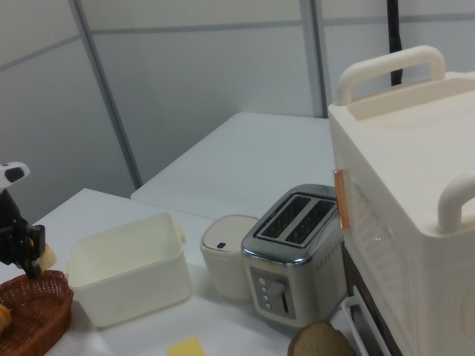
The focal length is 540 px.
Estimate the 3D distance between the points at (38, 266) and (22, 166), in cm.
19.8
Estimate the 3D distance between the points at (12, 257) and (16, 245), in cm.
3.7
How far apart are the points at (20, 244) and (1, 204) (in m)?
0.09
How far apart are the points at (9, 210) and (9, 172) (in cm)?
6.8
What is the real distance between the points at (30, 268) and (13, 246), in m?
0.05
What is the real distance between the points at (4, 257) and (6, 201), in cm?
12.2
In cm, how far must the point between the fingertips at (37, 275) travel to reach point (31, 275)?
1.1
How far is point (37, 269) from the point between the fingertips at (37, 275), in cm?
2.2
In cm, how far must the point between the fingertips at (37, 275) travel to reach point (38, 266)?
2.6
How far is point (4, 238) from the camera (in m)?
1.02
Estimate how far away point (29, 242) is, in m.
1.04
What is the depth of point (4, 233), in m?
1.01
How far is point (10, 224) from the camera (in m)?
1.00
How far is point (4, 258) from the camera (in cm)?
103.9
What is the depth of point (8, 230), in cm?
100.7
